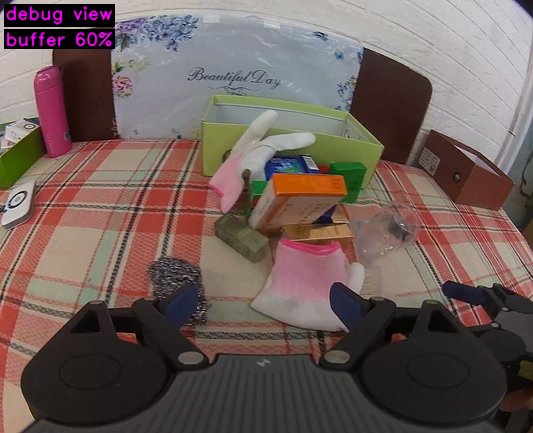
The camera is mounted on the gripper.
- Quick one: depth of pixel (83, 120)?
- 39.4 centimeters
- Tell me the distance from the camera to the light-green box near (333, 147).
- 33.9 centimeters
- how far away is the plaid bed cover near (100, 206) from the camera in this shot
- 28.2 centimeters
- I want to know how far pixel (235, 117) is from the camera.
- 44.4 centimeters
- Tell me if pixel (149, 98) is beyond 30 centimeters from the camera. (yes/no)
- Yes
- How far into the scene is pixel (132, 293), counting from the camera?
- 21.0 centimeters
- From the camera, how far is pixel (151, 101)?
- 40.3 centimeters
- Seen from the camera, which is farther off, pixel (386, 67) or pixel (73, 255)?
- Pixel (386, 67)
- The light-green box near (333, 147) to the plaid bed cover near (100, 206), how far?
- 34.0 centimeters
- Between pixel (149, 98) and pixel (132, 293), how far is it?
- 37.4 centimeters
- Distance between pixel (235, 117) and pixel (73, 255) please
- 36.8 centimeters
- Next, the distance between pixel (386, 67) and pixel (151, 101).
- 48.3 centimeters
